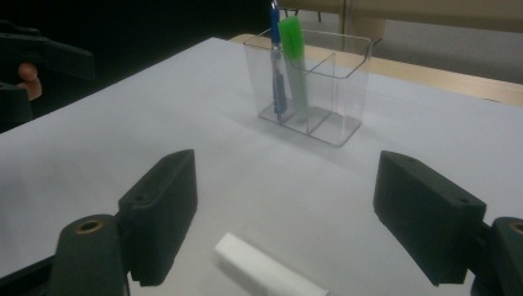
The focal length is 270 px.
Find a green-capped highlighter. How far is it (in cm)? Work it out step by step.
Position in the image: (289, 27)
Edge pixels: (288, 17), (306, 120)
Apparent span = √((306 − 288)² + (120 − 17)²) = 105 px
Actual span ≈ 11.0 cm
Distance from the camera = focal length × actual span ÷ apparent span = 270 × 11.0 ÷ 105 = 28.3 cm
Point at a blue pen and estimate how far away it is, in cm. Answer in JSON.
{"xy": [278, 86], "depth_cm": 30.5}
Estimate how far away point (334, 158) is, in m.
0.29
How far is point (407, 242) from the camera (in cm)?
8.3
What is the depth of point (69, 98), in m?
0.52
